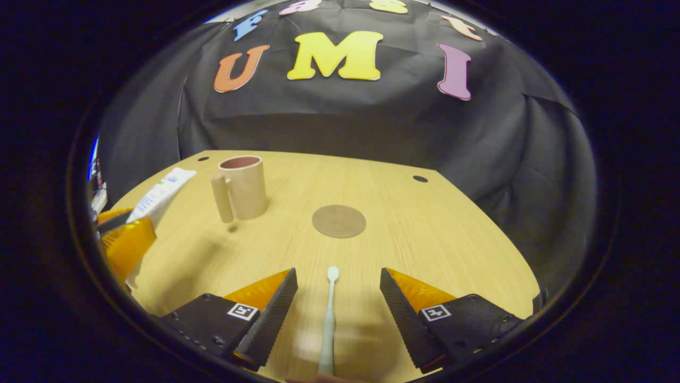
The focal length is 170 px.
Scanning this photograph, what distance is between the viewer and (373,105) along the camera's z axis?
516mm

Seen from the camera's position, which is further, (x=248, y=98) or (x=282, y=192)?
(x=248, y=98)

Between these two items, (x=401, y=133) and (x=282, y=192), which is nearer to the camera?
(x=282, y=192)

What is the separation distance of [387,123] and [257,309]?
646 mm

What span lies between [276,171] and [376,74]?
20.50 inches

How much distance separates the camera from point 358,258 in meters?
0.21

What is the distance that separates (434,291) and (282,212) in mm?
260

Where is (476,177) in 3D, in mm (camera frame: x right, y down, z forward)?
(589, -92, 570)

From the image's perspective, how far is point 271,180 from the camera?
1.294ft

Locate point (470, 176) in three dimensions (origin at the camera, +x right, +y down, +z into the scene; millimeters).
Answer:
(559, -94, 577)

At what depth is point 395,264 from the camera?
7.87 inches

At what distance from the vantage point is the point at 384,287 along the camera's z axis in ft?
0.42

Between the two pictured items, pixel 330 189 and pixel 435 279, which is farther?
pixel 330 189

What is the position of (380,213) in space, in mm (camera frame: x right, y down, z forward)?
(72, 36, 311)

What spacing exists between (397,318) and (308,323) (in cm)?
8.8

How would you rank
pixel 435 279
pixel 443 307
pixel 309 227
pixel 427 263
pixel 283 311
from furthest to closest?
pixel 309 227 > pixel 427 263 > pixel 435 279 > pixel 283 311 > pixel 443 307

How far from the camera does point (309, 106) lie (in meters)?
0.54

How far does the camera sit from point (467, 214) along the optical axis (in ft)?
1.08

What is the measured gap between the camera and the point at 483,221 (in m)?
0.30

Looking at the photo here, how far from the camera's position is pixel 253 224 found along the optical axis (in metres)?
0.24

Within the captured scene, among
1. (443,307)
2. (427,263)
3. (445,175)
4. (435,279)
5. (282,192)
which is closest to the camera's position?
(443,307)

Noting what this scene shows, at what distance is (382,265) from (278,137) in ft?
2.11

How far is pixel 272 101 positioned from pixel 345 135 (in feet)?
1.13
